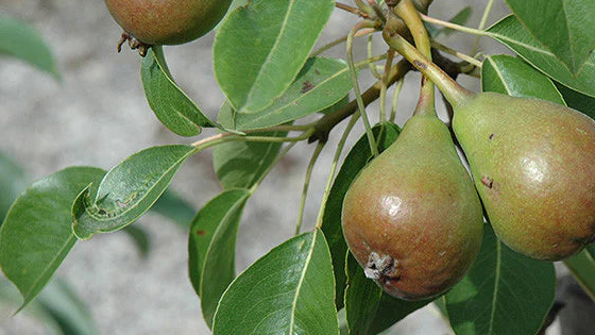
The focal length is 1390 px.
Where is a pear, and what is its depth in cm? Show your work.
Location: (413, 213)
Opposite edges: (409, 298), (422, 113)
Span in the image = sqrt((422 - 409)**2 + (298 - 113)**2) = 185 px
Real span ~ 5.7 cm
Distance = focal length * real span / span in the image = 1390 * 5.7 / 185 = 42.8 cm
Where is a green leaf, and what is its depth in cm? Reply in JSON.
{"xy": [279, 333], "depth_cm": 48.3}
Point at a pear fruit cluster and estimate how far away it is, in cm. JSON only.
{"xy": [510, 180], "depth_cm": 42.9}
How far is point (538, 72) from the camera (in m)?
0.481
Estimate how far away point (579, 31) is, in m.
0.413
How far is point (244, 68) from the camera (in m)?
0.449
